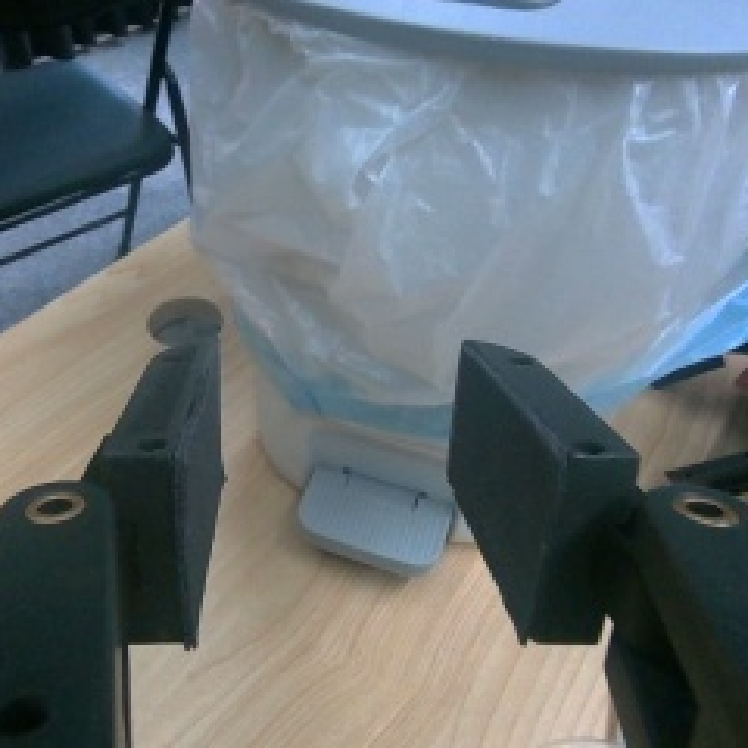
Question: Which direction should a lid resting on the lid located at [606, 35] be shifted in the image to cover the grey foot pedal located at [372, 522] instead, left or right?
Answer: left

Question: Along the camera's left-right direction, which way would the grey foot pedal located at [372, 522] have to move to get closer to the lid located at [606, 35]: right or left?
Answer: right

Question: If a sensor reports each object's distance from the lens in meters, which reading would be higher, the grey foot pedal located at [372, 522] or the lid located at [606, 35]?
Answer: the grey foot pedal

